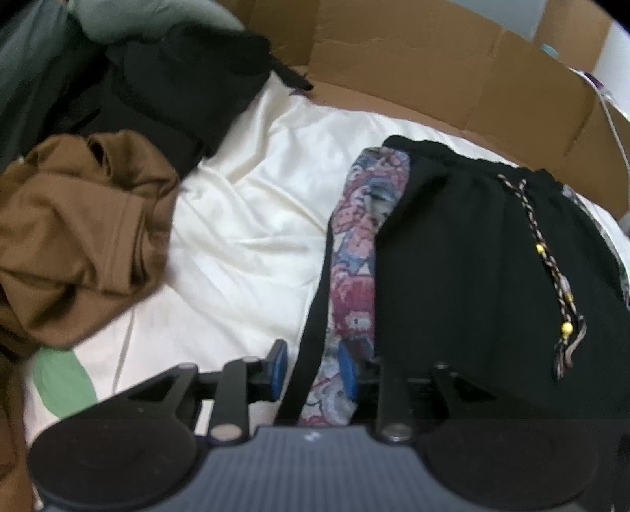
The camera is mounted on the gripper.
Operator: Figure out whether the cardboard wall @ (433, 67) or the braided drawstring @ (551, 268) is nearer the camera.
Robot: braided drawstring
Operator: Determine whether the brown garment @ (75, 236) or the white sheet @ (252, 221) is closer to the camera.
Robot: brown garment
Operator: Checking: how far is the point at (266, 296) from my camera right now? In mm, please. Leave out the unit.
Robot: 183
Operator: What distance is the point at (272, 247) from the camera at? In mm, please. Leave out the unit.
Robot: 198
